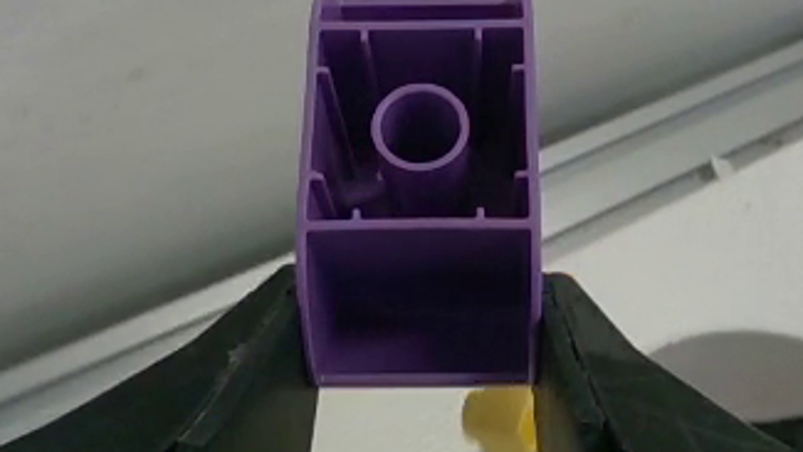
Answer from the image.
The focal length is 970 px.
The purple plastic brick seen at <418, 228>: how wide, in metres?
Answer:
0.032
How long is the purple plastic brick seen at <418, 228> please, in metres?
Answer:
0.055
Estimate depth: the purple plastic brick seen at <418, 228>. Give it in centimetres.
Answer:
12.3
